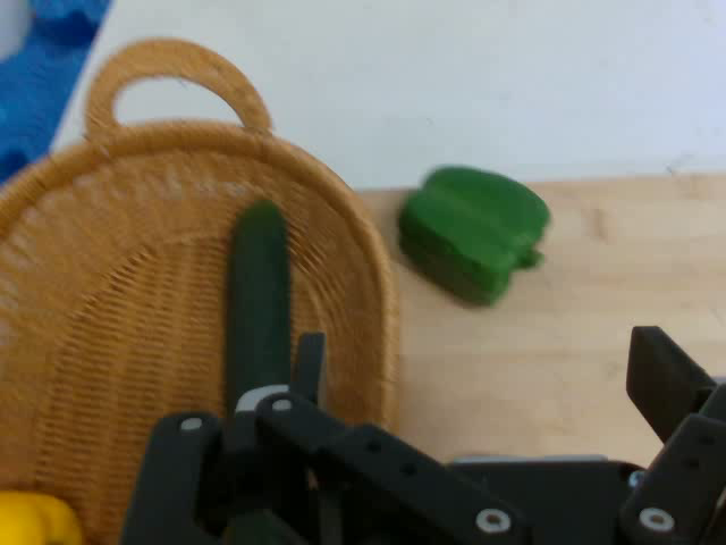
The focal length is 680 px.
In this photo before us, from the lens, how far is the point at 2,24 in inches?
26.17

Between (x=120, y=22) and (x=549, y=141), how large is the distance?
35.3 centimetres

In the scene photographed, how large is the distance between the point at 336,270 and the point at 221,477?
306 mm

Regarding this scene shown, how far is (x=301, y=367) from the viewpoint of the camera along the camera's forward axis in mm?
160

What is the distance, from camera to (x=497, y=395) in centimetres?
41.4

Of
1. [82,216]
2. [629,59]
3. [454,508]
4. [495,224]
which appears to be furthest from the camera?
[629,59]

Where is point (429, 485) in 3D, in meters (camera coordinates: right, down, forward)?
(0.010, 0.032, 0.102)

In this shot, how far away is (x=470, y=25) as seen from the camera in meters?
0.535

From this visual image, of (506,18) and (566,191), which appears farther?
(506,18)

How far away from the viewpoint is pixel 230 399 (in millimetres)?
369

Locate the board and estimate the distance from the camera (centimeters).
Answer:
(567, 341), 42.3 centimeters

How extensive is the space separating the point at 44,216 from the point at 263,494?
0.347 metres

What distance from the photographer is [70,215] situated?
0.430 metres

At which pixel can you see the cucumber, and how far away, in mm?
(258, 296), 395 mm

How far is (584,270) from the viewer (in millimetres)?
439

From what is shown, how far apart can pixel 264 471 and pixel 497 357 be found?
12.17 inches

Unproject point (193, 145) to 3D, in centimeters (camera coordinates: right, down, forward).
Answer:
(-10.5, -7.8, 42.4)

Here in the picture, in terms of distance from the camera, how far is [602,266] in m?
0.440

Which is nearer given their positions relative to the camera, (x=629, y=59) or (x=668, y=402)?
(x=668, y=402)
